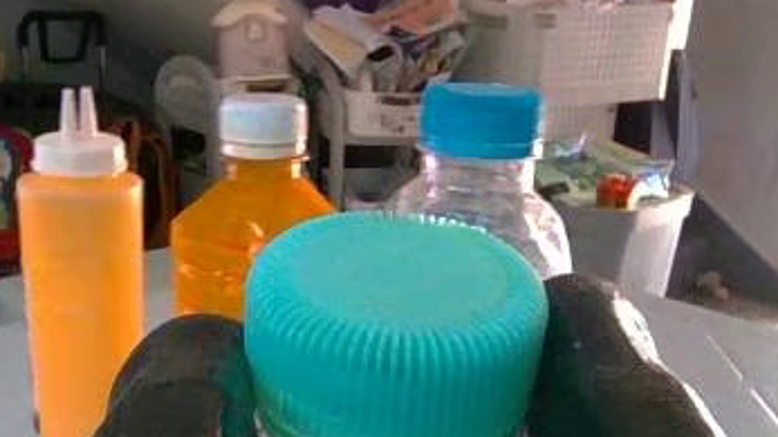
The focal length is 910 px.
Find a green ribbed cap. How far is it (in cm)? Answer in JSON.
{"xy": [391, 328], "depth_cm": 8.2}
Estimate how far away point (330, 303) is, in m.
0.09
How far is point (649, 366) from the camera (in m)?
0.08
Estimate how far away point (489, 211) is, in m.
0.22
